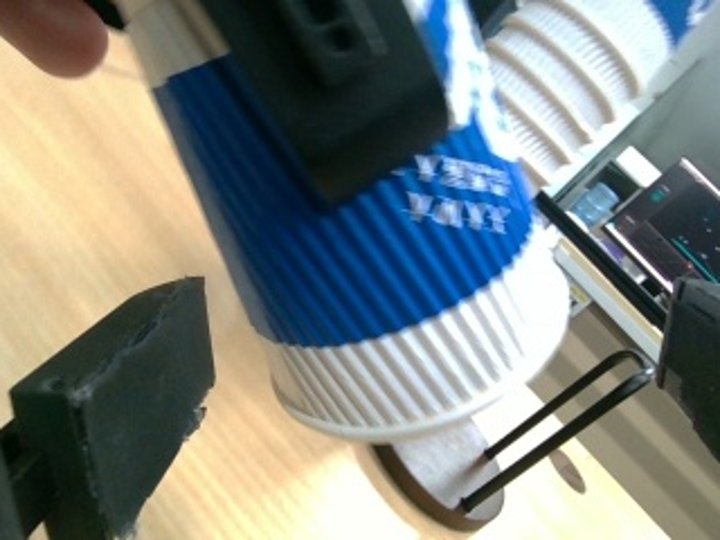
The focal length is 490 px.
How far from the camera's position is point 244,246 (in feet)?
0.258

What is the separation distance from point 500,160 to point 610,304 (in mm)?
1519

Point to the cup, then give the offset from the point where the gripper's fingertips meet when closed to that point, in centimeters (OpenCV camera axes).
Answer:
(370, 271), offset (-1.5, -0.6, -3.8)

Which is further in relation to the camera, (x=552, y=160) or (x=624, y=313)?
(x=624, y=313)

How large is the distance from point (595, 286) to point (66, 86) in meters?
1.427

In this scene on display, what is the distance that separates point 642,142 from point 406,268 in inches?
187.44

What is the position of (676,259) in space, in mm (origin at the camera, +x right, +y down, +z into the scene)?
(1112, -36, 1638)

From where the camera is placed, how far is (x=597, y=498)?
16.53 inches

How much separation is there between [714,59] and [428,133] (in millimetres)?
4695

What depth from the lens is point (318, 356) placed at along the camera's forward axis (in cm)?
8.3

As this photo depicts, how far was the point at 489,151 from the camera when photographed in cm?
7.6

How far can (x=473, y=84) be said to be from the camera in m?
0.074

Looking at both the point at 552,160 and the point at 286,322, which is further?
the point at 552,160

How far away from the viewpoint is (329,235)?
72mm

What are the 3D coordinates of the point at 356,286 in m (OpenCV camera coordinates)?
(0.000, 0.003, 0.075)

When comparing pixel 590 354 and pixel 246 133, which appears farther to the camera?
pixel 590 354

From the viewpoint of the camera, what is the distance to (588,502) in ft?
1.304

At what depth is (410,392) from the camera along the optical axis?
0.082 metres
